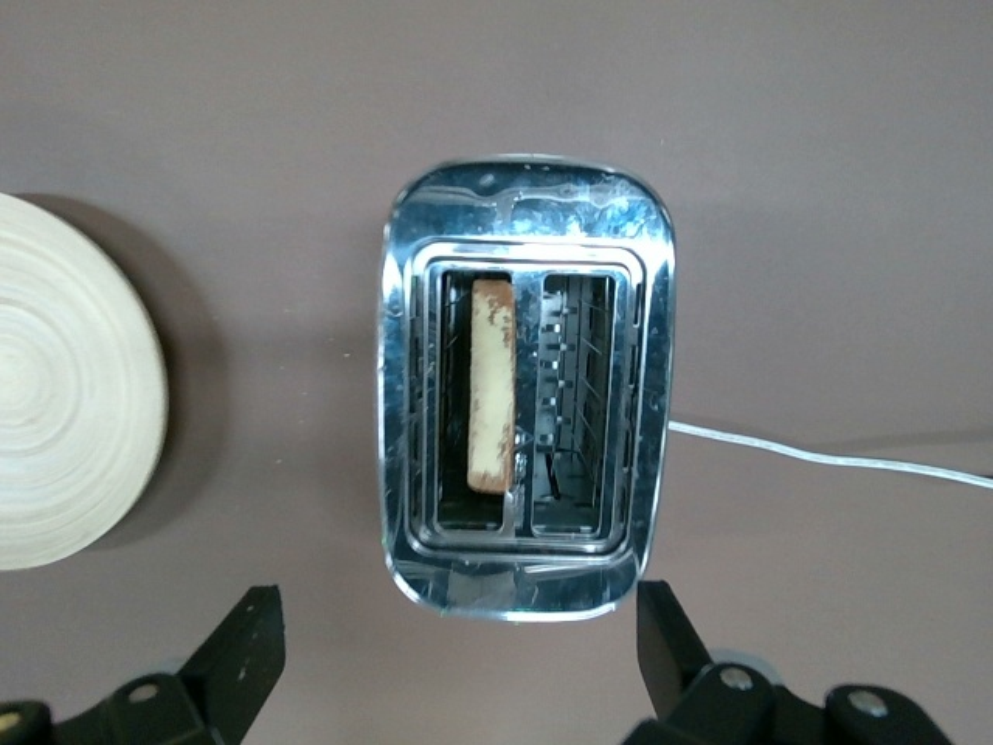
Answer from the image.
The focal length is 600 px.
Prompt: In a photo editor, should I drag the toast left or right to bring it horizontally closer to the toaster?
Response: Right

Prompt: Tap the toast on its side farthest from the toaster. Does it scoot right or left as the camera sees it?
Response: Right

